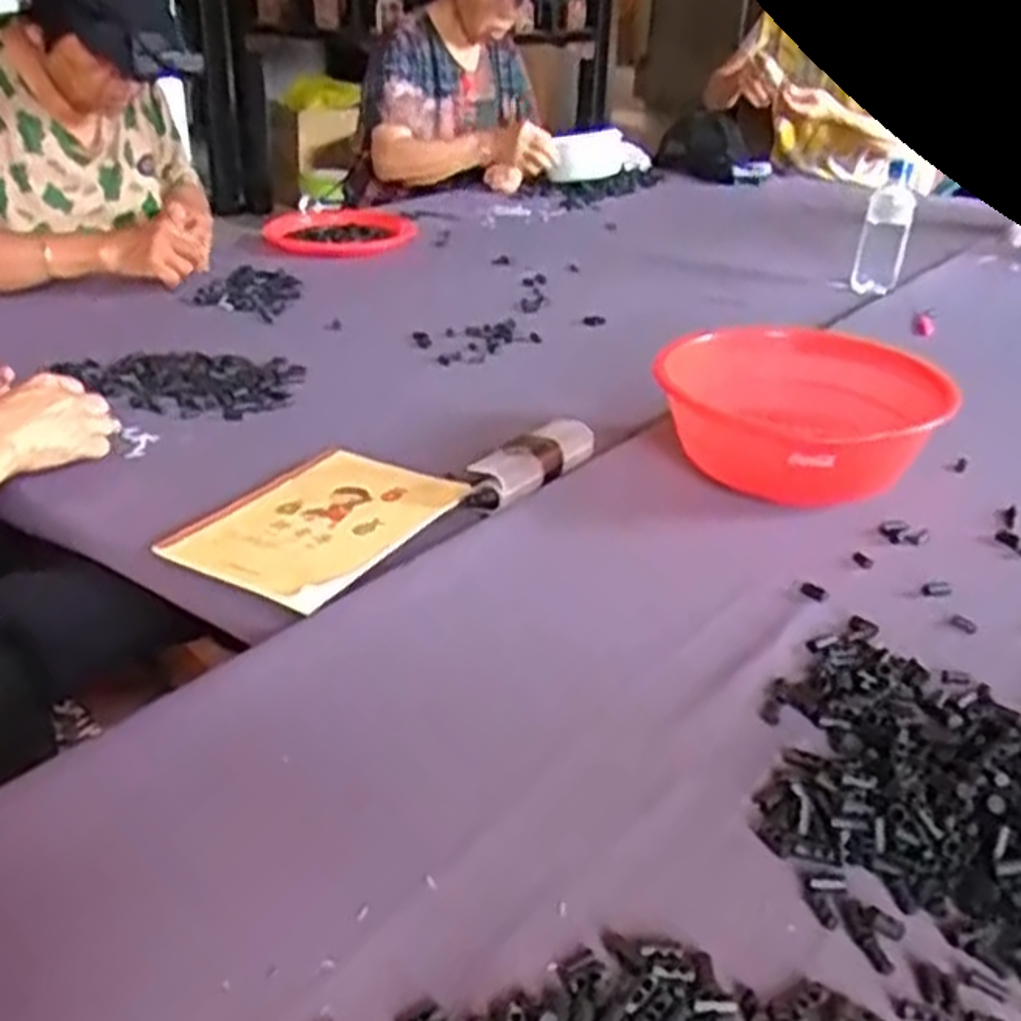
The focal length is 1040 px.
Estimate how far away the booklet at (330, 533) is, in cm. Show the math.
Edges: (153, 552), (469, 485)
Real size ≈ 25.1 cm
Apparent size = √((469 − 153)² + (552 − 485)²) = 323 px
Distance from the camera = focal length × real size / apparent size = 1040 × 25.1 / 323 = 80.8 cm
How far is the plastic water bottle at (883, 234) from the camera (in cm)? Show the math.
Edges: (904, 158), (870, 294)
Real size ≈ 19.9 cm
Apparent size = √((904 − 870)² + (294 − 158)²) = 140 px
Distance from the camera = focal length × real size / apparent size = 1040 × 19.9 / 140 = 147.8 cm
